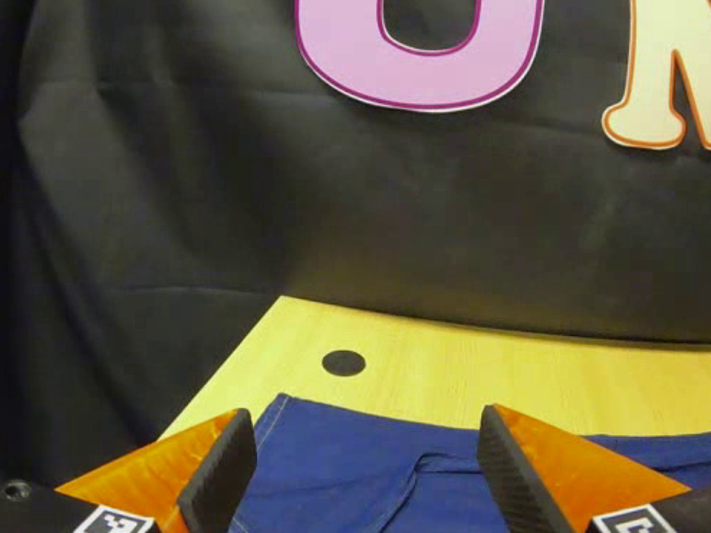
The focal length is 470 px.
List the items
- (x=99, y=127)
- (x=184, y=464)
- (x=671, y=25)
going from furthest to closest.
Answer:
1. (x=99, y=127)
2. (x=671, y=25)
3. (x=184, y=464)

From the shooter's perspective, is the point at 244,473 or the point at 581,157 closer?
the point at 244,473

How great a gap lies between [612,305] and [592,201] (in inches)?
7.48

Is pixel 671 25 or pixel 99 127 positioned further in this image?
pixel 99 127

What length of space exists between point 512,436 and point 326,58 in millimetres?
500

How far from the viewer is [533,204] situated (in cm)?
53.9

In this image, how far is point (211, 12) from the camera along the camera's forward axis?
1.573 feet

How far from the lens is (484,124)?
0.498m

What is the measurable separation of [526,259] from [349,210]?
247 mm

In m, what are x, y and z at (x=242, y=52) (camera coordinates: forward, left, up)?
(0.504, 0.146, 0.299)

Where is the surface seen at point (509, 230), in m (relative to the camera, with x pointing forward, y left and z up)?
(0.566, -0.198, 0.050)

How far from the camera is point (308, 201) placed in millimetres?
598

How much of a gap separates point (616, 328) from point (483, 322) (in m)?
0.211

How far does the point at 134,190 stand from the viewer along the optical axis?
0.617 meters

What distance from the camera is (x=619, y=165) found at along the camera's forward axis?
485 millimetres

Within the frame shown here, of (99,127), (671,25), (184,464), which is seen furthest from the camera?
(99,127)

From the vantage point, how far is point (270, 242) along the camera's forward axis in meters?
0.638

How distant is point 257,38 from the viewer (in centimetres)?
49.4

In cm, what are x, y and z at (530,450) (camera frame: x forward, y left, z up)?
(11.4, -4.8, -6.0)

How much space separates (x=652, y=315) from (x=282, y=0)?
0.716 m

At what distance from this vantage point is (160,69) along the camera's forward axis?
1.725 ft

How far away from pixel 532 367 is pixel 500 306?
109mm
